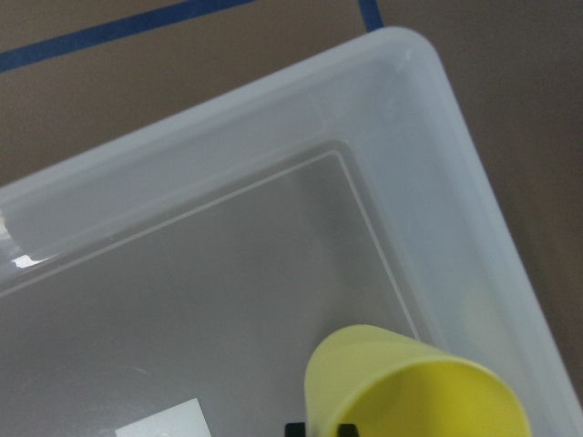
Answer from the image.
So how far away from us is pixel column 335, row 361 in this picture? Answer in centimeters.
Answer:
19.9 cm
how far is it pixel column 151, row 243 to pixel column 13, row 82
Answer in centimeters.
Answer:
11.2 cm
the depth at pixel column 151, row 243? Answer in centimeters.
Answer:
22.2 cm
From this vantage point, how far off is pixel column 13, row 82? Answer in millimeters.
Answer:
221 mm
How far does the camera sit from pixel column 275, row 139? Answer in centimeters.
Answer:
20.3 cm
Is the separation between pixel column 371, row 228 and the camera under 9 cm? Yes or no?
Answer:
no
